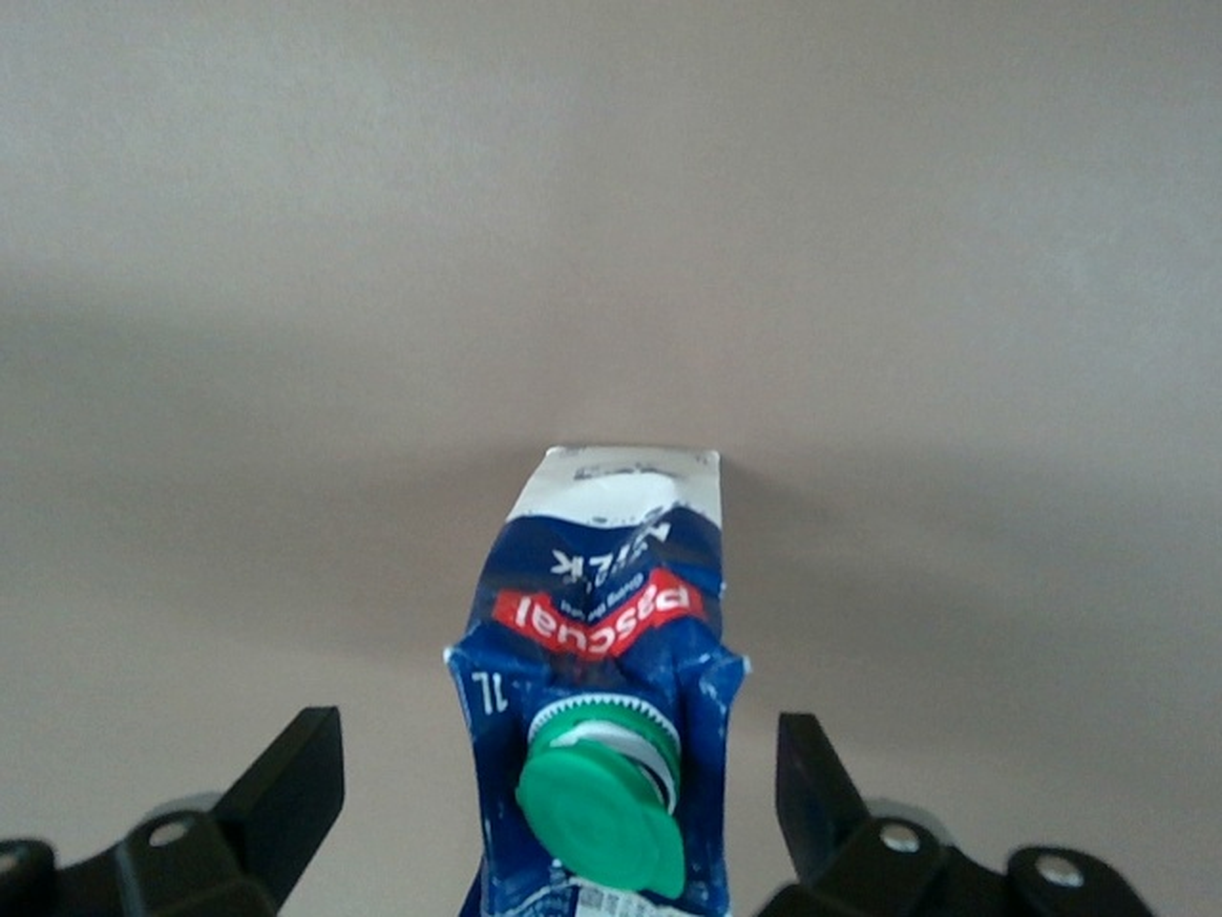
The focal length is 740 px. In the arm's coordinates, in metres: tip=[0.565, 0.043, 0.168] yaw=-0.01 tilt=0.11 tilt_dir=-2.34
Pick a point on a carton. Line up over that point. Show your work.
Carton: at (602, 595)
Going straight down, the gripper lands at: (567, 730)
Error right in the picture ≈ 0.007 m
Error up in the picture ≈ 0.024 m
Picture right, in the arm's axes = (cos(yaw), sin(yaw)) = (cos(-0.01), sin(-0.01)) = (1.000, -0.010)
Picture up, in the arm's axes = (-sin(yaw), cos(yaw)) = (0.010, 1.000)
Move = error right * picture right + error up * picture up = 0.007 * (1.000, -0.010) + 0.024 * (0.010, 1.000) = (0.007, 0.024) m
Target = tip + move = (0.565, 0.043) + (0.007, 0.024) = (0.572, 0.067) m
Distance to move = sqrt(0.007^2 + 0.024^2) = 0.025 m
Lined up already (within 0.02 m)? 0.025 >= 0.02, so no
